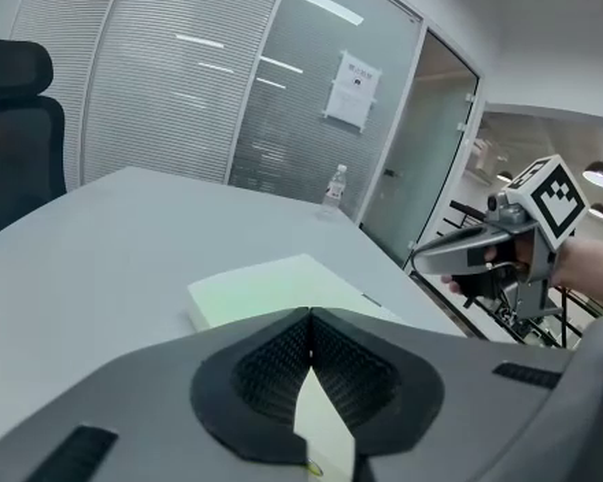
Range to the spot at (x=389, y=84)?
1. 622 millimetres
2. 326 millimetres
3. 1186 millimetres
3
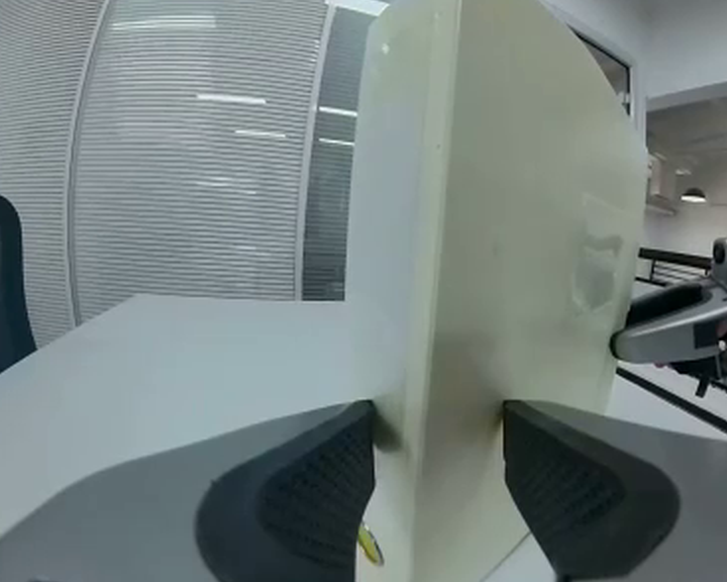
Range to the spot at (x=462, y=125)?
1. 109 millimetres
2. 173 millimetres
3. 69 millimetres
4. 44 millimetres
3
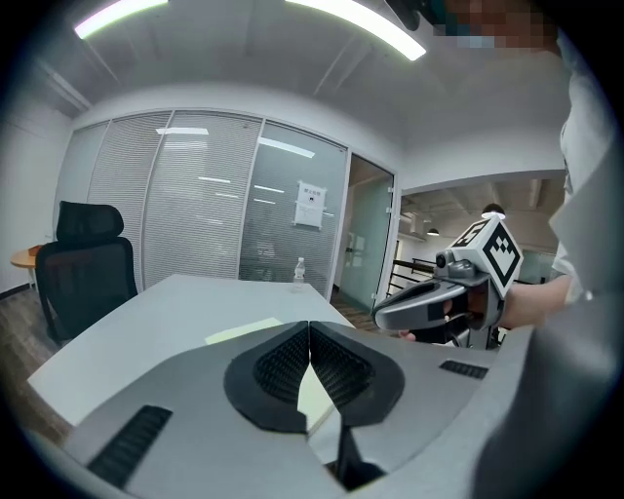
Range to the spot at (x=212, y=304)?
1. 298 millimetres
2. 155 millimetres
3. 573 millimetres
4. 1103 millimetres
3
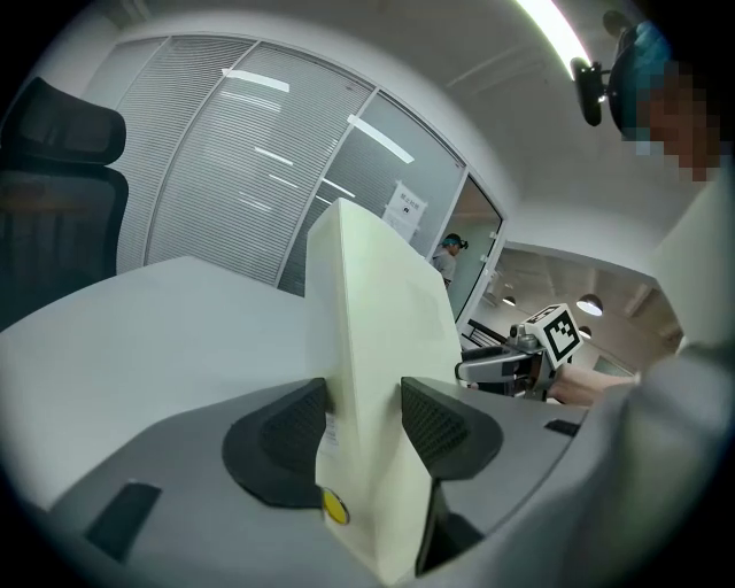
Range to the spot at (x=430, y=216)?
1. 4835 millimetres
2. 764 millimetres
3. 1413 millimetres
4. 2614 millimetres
3
